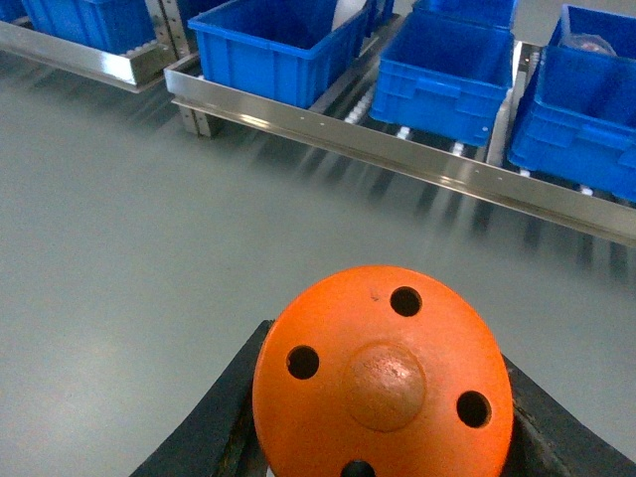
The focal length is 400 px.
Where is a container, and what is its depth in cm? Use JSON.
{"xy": [444, 79], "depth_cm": 93.5}
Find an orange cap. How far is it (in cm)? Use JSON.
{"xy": [381, 378], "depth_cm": 6.8}
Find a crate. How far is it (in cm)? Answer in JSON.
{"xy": [276, 50], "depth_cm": 95.4}
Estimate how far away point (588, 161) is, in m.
0.922
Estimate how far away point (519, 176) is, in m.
0.938
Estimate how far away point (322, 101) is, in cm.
108.6
